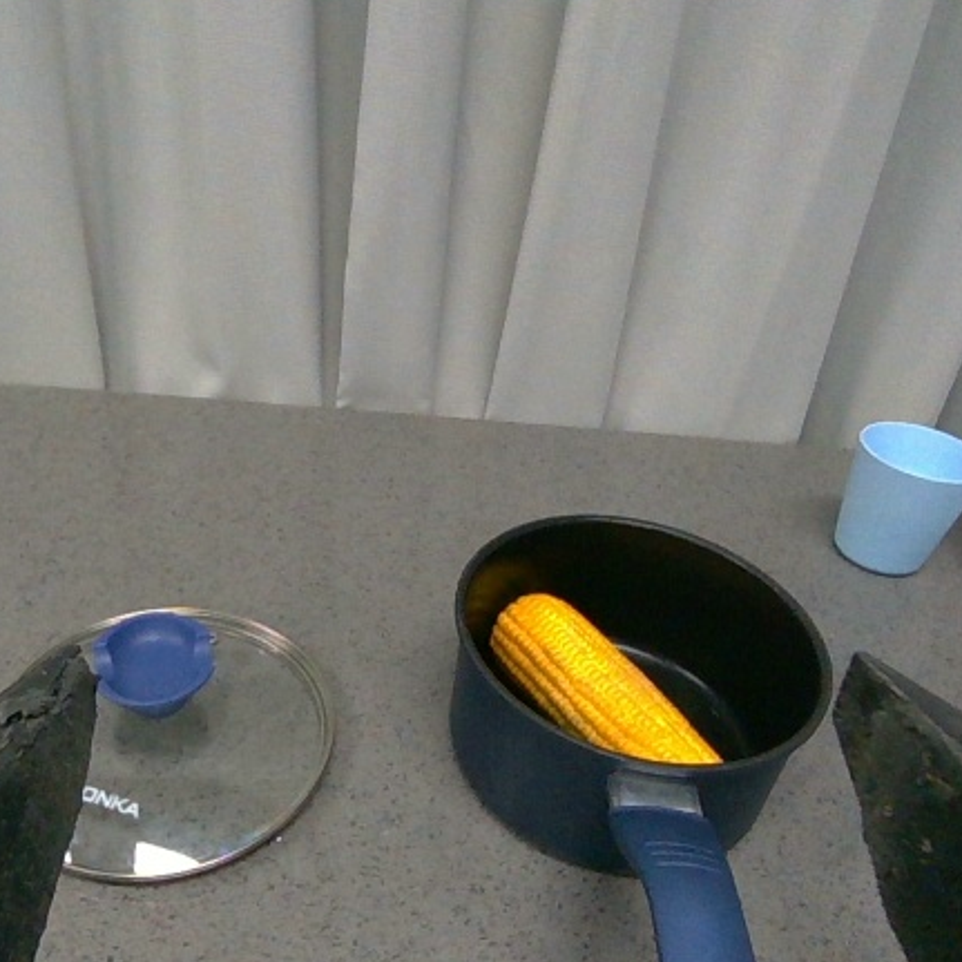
Input: How far left or right should I steer the arm to line up with the pot near (556,757) (metres)?
Output: 0.060 to the right
Input: Moving forward 0.07 m along where it's aimed, does the hand stay short of the pot near (556,757)?
Output: Yes.
